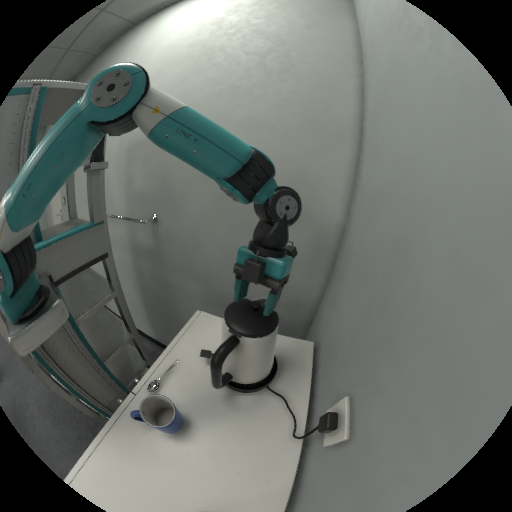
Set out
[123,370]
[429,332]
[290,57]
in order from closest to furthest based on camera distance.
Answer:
[429,332] < [290,57] < [123,370]

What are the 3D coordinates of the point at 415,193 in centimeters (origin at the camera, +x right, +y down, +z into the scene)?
(22.7, -8.9, 17.1)

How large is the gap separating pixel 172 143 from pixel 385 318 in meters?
0.38

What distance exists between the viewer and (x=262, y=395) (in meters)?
0.37

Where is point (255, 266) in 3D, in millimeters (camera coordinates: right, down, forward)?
(-1, 17, 284)

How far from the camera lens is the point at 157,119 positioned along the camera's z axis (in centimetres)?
14.6

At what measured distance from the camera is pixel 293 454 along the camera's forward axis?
21.5 cm

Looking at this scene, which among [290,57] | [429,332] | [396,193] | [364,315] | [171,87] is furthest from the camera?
[171,87]

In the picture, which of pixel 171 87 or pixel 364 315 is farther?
pixel 171 87

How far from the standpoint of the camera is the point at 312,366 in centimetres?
50.0

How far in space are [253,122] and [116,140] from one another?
32.32 inches

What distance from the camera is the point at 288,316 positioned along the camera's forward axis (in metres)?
0.75

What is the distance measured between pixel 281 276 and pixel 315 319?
516 millimetres

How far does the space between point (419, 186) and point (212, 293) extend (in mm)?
837

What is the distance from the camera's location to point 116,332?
2.065 ft

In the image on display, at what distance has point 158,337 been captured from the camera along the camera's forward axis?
120.6 centimetres

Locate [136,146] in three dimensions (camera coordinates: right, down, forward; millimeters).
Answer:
(-592, -543, 628)

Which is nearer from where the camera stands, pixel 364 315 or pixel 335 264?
pixel 364 315

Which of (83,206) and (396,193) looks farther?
(83,206)

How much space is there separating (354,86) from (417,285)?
65.0cm

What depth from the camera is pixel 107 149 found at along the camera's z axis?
0.68 m

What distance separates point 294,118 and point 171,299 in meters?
1.05

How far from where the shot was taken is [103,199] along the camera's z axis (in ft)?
1.38
